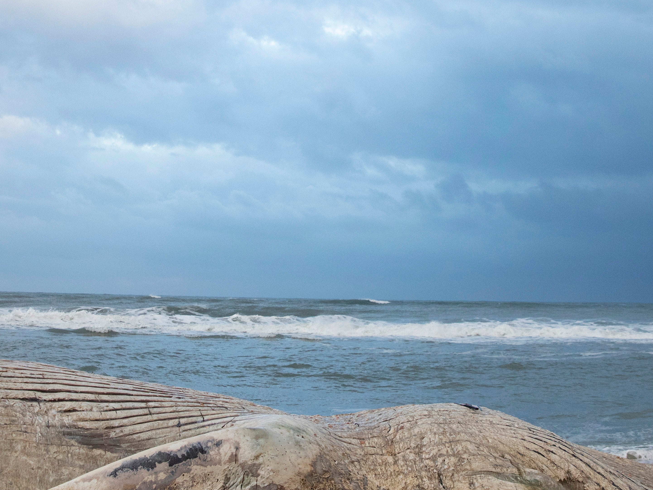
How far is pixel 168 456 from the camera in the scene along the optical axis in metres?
3.31

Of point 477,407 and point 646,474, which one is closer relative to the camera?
point 477,407

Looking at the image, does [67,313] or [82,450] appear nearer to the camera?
[82,450]

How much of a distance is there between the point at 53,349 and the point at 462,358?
9289 millimetres

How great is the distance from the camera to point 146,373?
42.3 feet

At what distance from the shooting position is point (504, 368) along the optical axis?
15.6 meters

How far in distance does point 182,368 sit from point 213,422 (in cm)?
1033

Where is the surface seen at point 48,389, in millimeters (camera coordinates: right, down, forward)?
(-1506, 781, 3911)

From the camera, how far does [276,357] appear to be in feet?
56.0

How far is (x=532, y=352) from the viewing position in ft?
66.0

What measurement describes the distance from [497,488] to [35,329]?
21.5 m

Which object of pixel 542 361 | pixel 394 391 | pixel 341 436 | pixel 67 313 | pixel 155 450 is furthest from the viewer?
pixel 67 313

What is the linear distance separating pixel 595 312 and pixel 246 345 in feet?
99.2

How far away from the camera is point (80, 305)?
37.5m

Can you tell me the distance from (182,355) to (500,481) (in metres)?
13.3

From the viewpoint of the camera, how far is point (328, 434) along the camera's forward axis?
404 cm

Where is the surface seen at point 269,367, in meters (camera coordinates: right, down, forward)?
(-1.19, 2.46, 14.97)

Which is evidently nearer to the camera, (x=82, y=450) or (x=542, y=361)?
(x=82, y=450)

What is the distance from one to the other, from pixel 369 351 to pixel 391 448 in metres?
15.1

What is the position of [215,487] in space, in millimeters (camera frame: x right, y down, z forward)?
(-508, 1080, 3347)

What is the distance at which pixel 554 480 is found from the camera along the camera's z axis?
408 cm

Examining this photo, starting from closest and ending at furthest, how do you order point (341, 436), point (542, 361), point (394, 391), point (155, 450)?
point (155, 450), point (341, 436), point (394, 391), point (542, 361)

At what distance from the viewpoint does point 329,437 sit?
3998 mm
